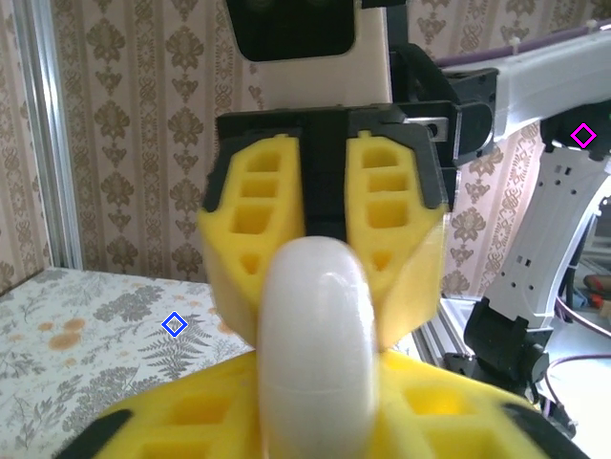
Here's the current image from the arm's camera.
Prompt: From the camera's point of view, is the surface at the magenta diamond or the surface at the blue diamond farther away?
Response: the surface at the blue diamond

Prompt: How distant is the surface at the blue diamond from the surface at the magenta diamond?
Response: 59.5 cm

